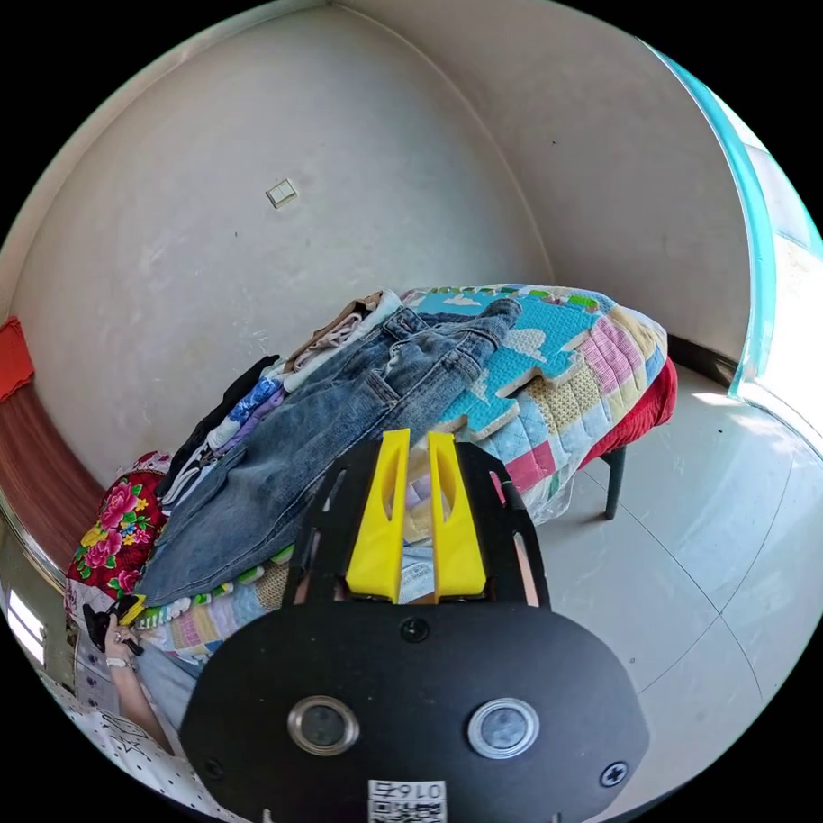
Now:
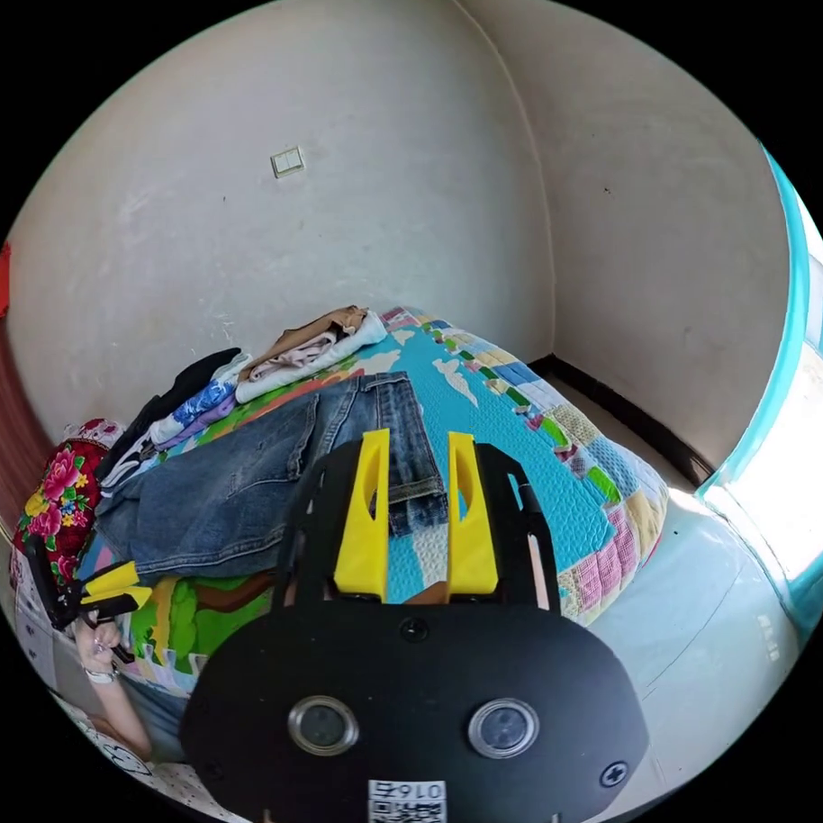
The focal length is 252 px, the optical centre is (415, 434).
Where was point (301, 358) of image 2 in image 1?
[335, 338]
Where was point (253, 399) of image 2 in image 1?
[300, 385]
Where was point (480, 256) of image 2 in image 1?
[467, 232]
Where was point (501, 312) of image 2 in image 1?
[501, 276]
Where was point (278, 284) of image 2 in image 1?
[300, 296]
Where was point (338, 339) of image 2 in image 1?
[363, 316]
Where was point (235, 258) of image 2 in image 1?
[257, 282]
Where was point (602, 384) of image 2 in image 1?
hidden
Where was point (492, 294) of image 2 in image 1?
[488, 263]
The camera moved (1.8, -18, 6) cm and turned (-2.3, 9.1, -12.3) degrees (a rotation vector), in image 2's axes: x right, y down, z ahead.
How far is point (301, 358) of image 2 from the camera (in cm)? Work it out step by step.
Match in image 1: (335, 338)
Lens distortion: too large to triangulate
Depth ≈ 59.3 cm
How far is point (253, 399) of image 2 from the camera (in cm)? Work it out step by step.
Match in image 1: (300, 385)
Lens distortion: too large to triangulate
Depth ≈ 65.3 cm
